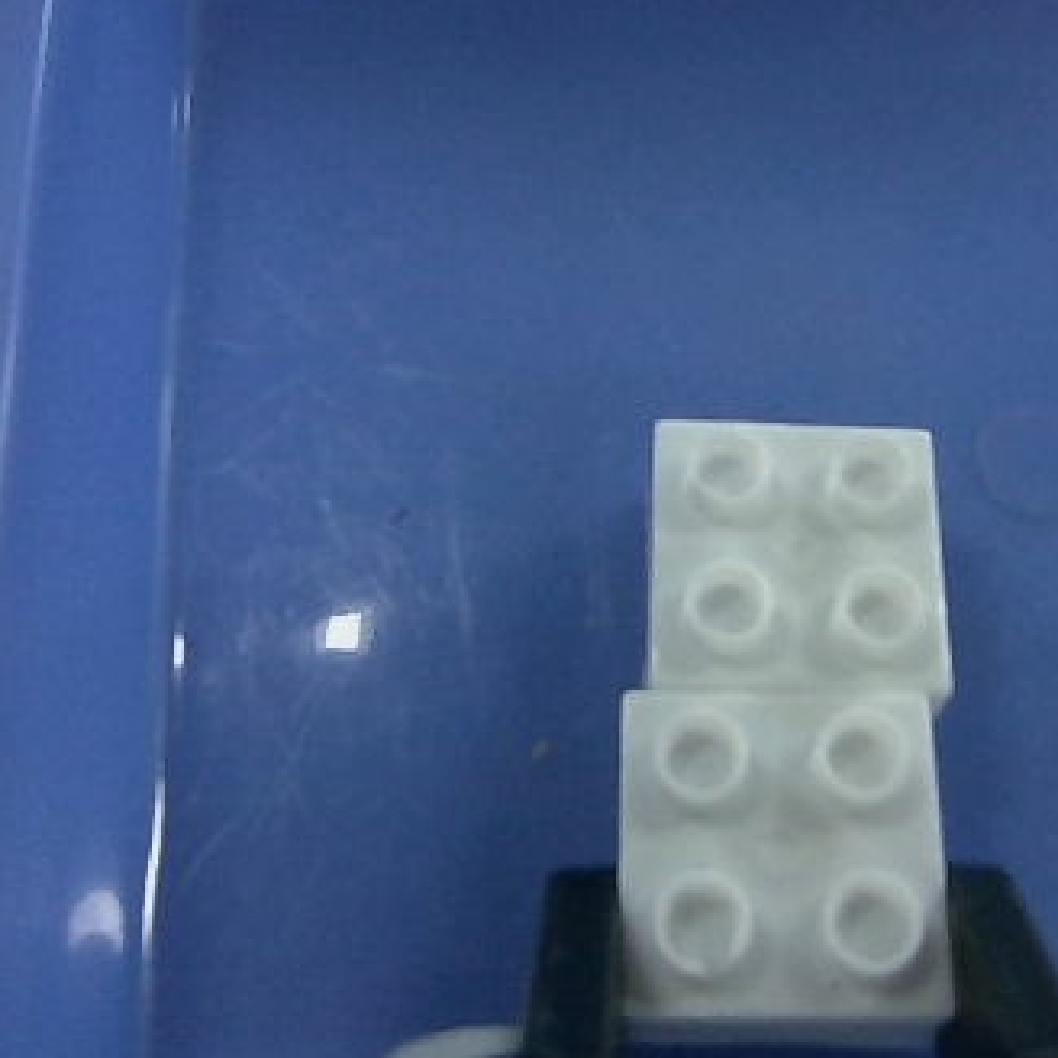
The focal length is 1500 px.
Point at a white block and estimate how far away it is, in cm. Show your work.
Location: (778, 811)
Edge pixels: (785, 695), (785, 1040)
Size in pixels = 1040 - 695 = 345 px
Actual size ≈ 3.2 cm
Depth = focal length × actual size / size in pixels = 1500 × 3.2 / 345 = 13.9 cm
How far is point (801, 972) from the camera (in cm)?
14.0
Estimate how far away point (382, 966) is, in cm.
15.9
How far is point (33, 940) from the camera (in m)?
0.150
